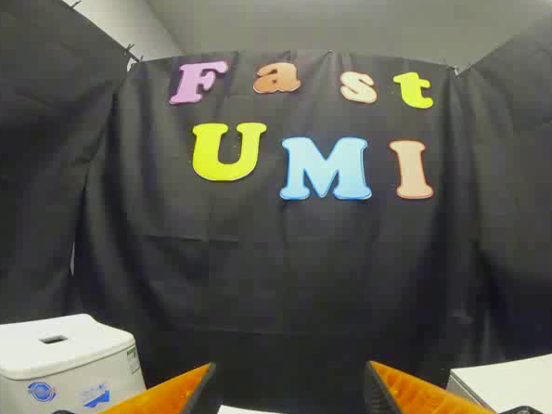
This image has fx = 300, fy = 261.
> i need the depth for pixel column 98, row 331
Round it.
56 cm
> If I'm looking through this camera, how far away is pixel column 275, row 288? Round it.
110 cm
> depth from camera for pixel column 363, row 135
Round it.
122 cm
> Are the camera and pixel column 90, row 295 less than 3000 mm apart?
yes
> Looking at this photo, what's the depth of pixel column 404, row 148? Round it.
120 cm
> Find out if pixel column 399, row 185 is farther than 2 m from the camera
no
